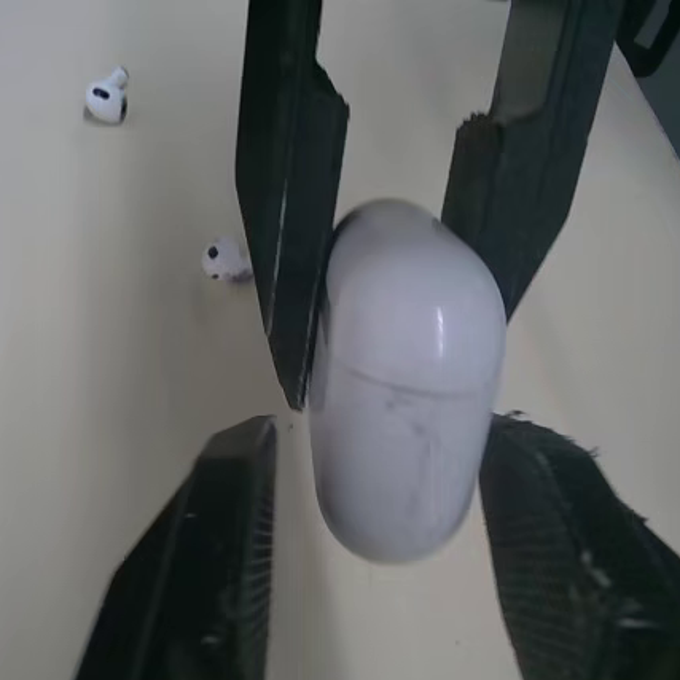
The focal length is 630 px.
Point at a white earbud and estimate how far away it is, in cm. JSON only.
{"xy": [107, 94], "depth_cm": 23.9}
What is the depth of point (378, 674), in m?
0.158
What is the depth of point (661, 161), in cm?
27.1
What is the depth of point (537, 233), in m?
0.092
